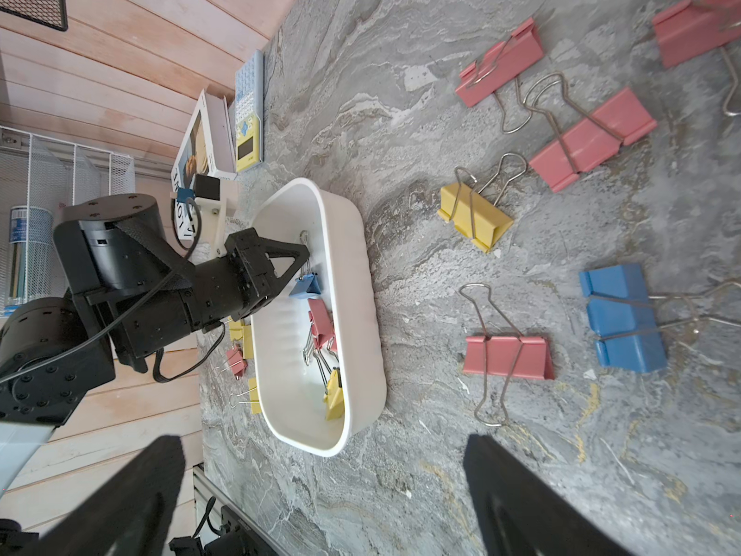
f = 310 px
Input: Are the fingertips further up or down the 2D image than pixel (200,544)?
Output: Up.
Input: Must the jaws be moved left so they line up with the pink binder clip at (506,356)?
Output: No.
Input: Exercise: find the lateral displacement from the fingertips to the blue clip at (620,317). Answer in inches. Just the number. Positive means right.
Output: 6.0
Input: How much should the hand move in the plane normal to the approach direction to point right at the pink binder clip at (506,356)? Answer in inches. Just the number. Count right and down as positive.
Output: [4.7, 2.0]
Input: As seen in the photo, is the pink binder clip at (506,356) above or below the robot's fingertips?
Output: Above.
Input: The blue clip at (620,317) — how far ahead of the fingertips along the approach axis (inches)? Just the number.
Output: 2.9
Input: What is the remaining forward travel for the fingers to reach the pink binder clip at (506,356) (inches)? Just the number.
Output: 4.0
